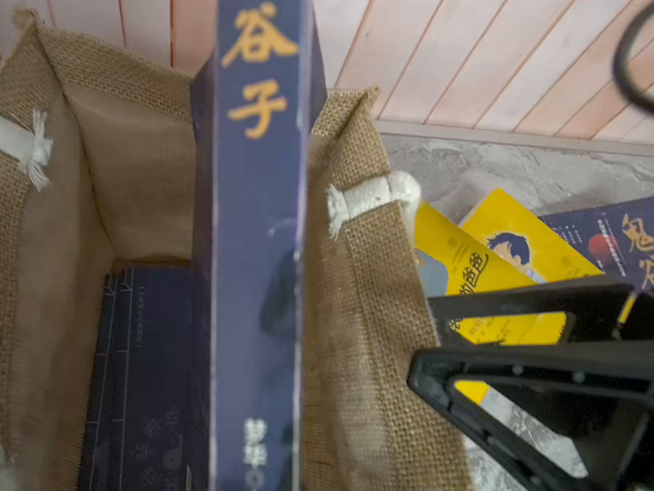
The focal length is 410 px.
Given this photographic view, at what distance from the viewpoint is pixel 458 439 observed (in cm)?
16.6

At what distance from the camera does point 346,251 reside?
0.674 feet

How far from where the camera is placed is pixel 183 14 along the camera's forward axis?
0.395 metres

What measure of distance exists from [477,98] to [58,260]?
539 mm

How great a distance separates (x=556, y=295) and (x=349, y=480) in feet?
0.363

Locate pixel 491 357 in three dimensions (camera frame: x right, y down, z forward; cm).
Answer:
(5.7, 3.8, 15.9)

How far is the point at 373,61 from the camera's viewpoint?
498mm

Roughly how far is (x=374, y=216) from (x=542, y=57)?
45.5 cm

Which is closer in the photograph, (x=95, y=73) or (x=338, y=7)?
(x=95, y=73)

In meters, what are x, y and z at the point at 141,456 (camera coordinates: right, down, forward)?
(-0.136, 0.146, 0.279)

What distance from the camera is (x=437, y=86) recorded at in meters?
0.549

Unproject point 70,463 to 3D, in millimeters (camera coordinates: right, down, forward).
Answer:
(-167, 134, 239)

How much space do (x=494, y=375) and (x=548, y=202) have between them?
48.2 centimetres

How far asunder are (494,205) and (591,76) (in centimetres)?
22.4

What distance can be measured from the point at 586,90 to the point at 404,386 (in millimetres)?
573

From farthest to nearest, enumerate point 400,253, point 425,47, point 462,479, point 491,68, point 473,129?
point 473,129, point 491,68, point 425,47, point 400,253, point 462,479

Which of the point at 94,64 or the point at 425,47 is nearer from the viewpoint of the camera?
the point at 94,64

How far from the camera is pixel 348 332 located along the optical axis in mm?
196

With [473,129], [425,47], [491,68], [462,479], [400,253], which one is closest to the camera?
[462,479]

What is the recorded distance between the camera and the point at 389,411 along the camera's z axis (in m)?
0.175

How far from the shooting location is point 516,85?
0.575 metres

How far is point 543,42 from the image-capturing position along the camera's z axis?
1.734ft
